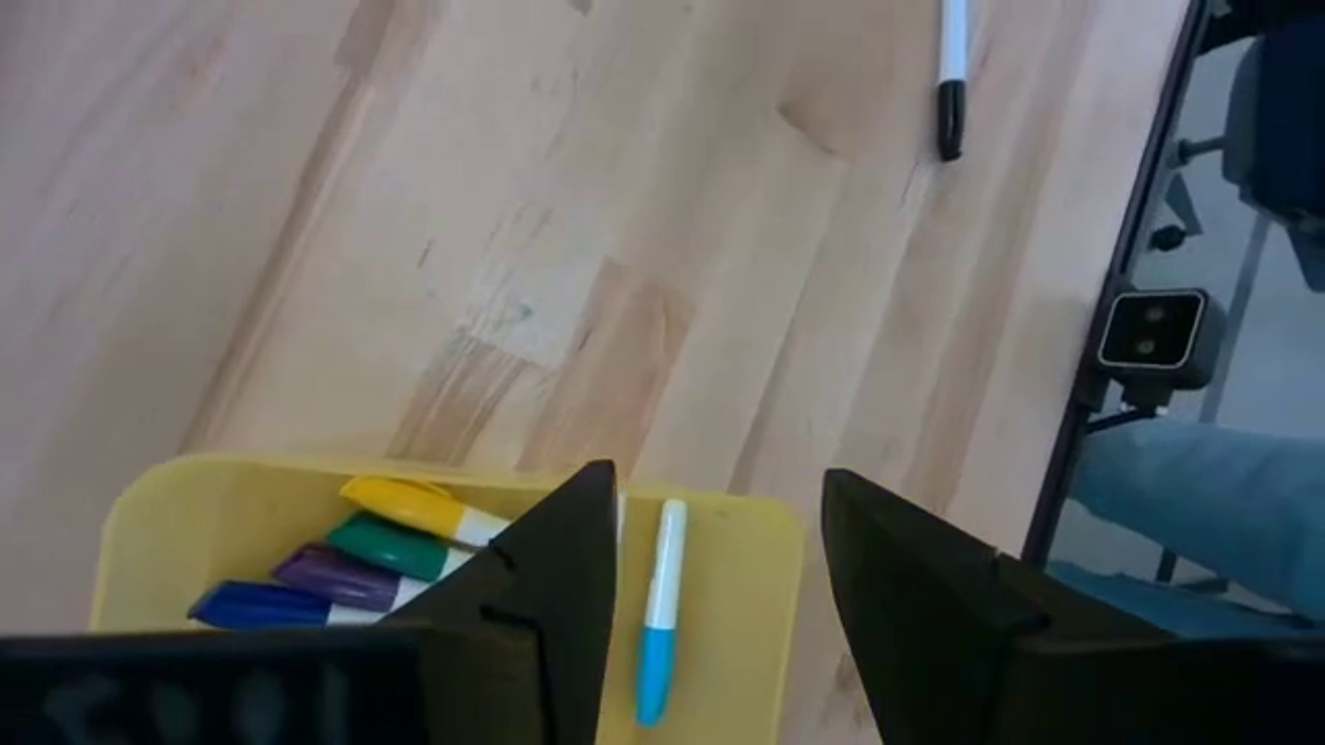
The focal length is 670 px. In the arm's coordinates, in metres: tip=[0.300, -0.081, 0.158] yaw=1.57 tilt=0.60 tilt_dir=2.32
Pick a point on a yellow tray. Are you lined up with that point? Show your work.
Yellow tray: at (758, 543)
Going straight down, the gripper lands at: (509, 448)
Error right in the image ≈ 0.078 m
Error up in the image ≈ -0.033 m
Image right, in the arm's axes = (cos(yaw), sin(yaw)) = (cos(1.57), sin(1.57)) = (0.001, 1.000)
Image up, in the arm's axes = (-sin(yaw), cos(yaw)) = (-1.000, 0.001)
Move = error right · image right + error up · image up = 0.078 · (0.001, 1.000) + (-0.033) · (-1.000, 0.001) = (0.033, 0.078) m
Target = tip + move = (0.300, -0.081) + (0.033, 0.078) = (0.333, -0.003) m
Length of the move = √(0.033² + 0.078²) = 0.085 m
Lined up (within 0.02 m)? 0.085 ≥ 0.02, so no
